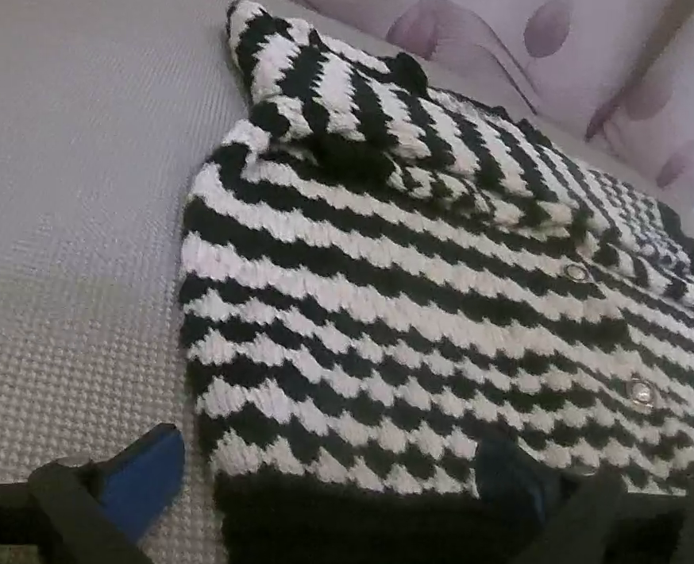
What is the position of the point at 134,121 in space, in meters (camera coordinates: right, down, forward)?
(-0.102, -0.079, 0.273)

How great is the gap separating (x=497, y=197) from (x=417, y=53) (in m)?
0.360

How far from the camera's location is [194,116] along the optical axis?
300 mm

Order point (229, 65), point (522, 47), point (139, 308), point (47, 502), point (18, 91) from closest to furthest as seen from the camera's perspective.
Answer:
point (47, 502) < point (139, 308) < point (18, 91) < point (229, 65) < point (522, 47)

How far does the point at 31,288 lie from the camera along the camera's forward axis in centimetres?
17.2

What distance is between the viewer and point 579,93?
69.1 centimetres

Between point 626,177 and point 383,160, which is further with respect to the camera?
point 626,177

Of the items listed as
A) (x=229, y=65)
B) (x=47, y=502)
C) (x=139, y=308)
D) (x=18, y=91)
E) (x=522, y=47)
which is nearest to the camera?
(x=47, y=502)

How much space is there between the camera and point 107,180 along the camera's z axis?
0.231m

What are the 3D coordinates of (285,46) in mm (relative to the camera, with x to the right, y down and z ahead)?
(-40, -155, 376)

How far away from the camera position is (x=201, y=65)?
351mm

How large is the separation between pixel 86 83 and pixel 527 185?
10.46 inches

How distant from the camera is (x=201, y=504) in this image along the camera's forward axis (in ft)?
0.480

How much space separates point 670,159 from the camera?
740 mm

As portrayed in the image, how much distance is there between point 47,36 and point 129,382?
0.833 ft

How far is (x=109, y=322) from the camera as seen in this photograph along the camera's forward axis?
177 millimetres

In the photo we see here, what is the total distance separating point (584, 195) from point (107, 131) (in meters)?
0.342

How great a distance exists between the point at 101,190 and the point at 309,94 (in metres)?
0.136

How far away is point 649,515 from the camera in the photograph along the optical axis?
0.080 m

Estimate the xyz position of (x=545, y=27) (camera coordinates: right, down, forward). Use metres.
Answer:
(0.231, -0.297, 0.631)

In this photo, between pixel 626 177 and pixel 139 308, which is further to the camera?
pixel 626 177

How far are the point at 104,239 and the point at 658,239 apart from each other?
1.423ft
